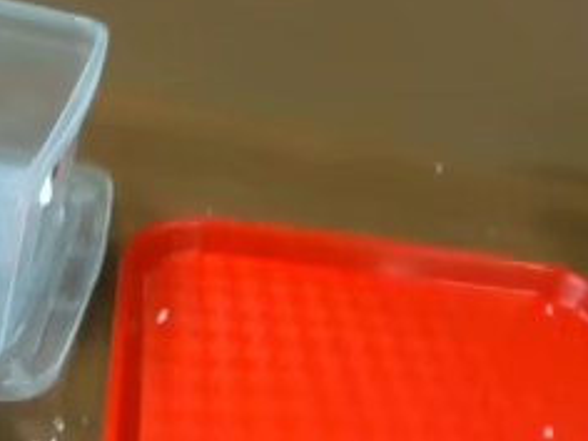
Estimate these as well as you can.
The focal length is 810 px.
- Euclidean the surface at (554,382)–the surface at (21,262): 10.9 inches
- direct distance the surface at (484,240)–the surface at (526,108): 6.0 inches
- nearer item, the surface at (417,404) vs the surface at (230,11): the surface at (417,404)
